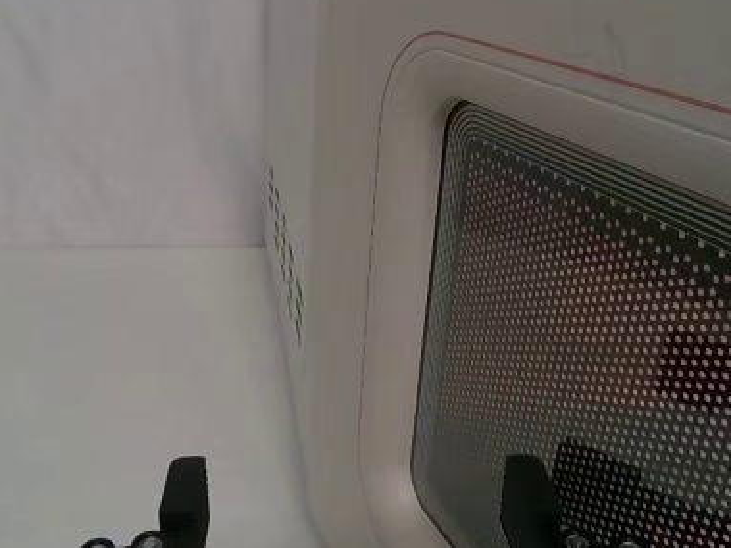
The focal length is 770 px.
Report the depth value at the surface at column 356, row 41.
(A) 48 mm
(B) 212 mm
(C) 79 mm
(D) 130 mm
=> B
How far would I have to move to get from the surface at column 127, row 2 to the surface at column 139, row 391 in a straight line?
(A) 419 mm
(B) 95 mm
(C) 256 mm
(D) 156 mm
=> C
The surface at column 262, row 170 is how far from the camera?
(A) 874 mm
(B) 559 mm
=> B
